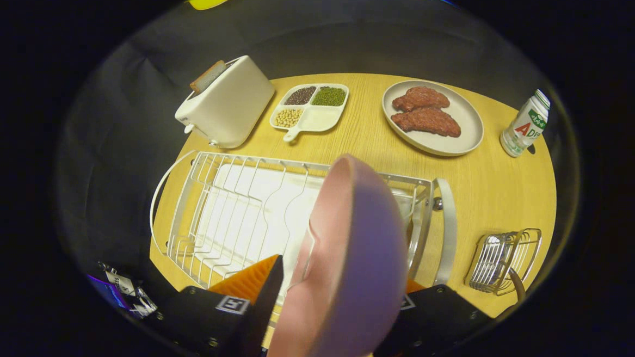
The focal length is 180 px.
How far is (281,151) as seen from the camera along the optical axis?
33.8 cm

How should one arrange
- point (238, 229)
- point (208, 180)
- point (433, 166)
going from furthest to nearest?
point (208, 180) → point (238, 229) → point (433, 166)

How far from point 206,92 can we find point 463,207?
49.1 centimetres

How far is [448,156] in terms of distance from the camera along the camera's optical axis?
0.782 ft

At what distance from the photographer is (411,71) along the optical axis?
0.336 m

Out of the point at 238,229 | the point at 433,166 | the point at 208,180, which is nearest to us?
the point at 433,166

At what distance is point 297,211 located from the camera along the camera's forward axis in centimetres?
26.3

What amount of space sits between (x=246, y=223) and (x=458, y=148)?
1.290ft

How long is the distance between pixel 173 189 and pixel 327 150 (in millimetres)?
491

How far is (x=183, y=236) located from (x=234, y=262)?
0.184 meters

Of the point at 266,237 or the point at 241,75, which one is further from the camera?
the point at 241,75

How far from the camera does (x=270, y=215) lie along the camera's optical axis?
0.274 m

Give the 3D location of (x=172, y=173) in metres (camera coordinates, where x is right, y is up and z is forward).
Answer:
(-0.496, 0.028, 0.464)

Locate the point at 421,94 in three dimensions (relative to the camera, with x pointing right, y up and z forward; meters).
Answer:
(0.209, 0.197, 0.278)

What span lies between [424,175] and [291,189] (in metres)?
0.210

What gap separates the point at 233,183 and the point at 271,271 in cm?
26.2

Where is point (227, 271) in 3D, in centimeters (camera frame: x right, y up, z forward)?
(-16.6, -19.2, 25.2)

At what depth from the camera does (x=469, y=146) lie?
0.221 metres

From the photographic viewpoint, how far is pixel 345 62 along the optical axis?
0.384 m

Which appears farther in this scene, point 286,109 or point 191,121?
point 286,109

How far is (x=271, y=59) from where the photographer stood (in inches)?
16.45

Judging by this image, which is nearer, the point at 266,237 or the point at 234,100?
the point at 266,237

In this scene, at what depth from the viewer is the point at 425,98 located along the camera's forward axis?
27.3 cm
